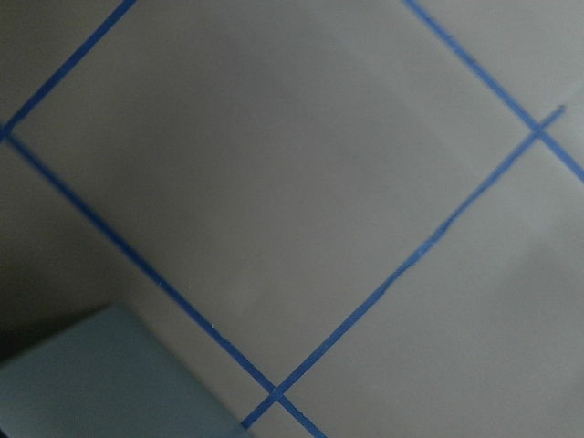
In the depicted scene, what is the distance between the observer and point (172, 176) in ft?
1.470

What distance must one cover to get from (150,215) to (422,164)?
29.3 cm

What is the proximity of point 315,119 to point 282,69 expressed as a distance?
6.3 centimetres

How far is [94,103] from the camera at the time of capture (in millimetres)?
445

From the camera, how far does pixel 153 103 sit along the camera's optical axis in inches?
17.56

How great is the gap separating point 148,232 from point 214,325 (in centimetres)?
12.2

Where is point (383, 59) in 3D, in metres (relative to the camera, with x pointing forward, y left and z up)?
(0.447, -0.096, 0.170)

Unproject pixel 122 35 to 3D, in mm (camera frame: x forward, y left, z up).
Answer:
(443, 178, 195)

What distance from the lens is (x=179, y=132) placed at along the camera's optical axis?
0.447 m

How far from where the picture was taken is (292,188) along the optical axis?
0.450 m

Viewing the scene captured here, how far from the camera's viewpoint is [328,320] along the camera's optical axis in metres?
0.455

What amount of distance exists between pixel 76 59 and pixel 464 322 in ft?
1.626

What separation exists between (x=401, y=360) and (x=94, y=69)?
1.470ft

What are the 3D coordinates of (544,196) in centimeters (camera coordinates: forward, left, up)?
(45.3, -26.9, 2.7)

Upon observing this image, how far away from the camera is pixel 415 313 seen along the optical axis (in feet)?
1.495

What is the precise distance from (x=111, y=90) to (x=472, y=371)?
487 millimetres

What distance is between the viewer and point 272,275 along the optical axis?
0.452 meters

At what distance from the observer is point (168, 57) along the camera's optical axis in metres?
0.445
